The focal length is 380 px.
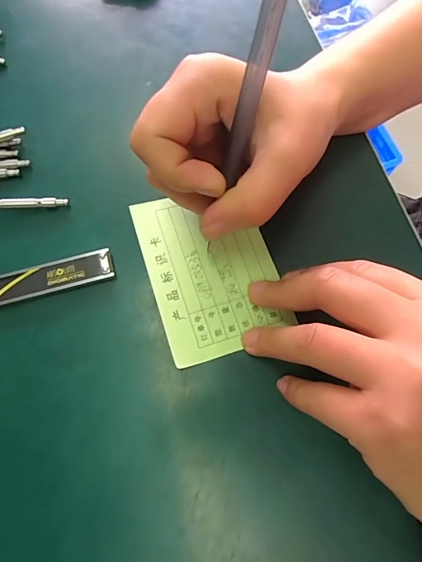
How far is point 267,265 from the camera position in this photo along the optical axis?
208 mm

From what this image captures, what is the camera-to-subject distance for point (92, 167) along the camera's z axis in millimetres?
236

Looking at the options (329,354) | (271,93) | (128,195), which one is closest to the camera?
(329,354)

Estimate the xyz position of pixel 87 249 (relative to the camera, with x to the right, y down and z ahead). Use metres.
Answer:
(-0.068, -0.018, 0.210)

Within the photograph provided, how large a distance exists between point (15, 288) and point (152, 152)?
0.103m

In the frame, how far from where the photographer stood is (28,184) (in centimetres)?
22.5

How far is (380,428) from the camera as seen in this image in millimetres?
126

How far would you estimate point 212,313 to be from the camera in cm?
19.9

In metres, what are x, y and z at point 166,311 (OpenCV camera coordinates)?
(-0.023, 0.016, 0.198)

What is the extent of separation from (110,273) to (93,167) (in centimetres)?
7.8

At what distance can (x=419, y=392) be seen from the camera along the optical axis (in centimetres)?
12.3

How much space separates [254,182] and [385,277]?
6.9 centimetres

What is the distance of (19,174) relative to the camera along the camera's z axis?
8.88 inches

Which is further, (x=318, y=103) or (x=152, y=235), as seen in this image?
(x=152, y=235)

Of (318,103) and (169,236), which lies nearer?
(318,103)

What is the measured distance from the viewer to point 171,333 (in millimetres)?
194

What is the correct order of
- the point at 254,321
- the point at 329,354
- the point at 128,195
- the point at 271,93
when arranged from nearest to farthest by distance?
1. the point at 329,354
2. the point at 271,93
3. the point at 254,321
4. the point at 128,195

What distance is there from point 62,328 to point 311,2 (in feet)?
3.456

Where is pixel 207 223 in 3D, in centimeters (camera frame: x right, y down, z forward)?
(-0.1, -2.6, 17.4)

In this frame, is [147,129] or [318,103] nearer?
[147,129]

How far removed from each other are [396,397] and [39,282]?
0.562ft

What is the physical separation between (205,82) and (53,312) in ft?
0.443

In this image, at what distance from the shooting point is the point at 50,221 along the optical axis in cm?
22.0
